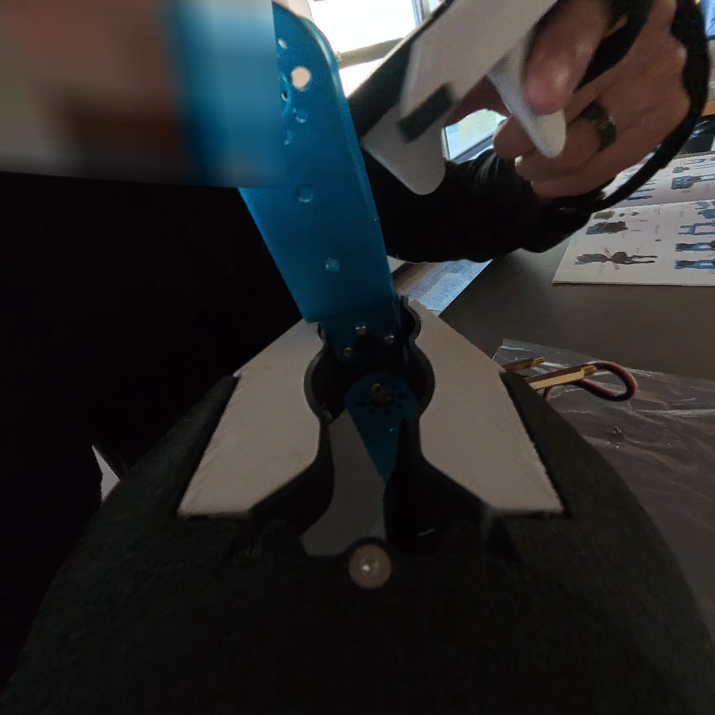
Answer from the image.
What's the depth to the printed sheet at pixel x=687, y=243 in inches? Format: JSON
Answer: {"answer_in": 14.7}
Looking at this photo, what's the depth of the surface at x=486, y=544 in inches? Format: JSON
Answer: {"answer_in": 2.6}
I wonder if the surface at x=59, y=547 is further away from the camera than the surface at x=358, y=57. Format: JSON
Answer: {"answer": false}
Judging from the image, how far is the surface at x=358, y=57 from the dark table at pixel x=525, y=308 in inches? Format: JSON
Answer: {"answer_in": 91.8}
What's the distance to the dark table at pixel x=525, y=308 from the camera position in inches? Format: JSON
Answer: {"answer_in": 15.0}
